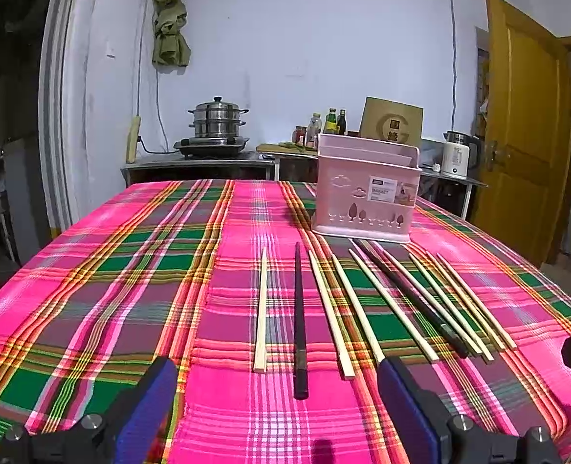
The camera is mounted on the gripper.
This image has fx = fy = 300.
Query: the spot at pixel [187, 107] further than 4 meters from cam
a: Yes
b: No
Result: b: No
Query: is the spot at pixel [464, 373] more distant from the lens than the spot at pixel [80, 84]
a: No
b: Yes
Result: a: No
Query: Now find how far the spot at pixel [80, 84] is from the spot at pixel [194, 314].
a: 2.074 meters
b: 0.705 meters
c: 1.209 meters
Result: c: 1.209 meters
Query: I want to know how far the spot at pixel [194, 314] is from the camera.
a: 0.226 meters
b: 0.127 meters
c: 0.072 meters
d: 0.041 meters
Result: a: 0.226 meters
